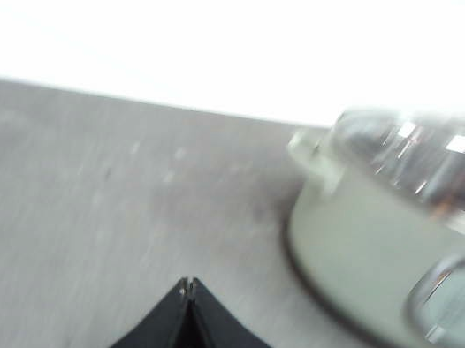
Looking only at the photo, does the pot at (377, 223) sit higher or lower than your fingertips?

higher

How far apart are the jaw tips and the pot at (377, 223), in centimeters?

~22.5 cm

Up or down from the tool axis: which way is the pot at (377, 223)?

down

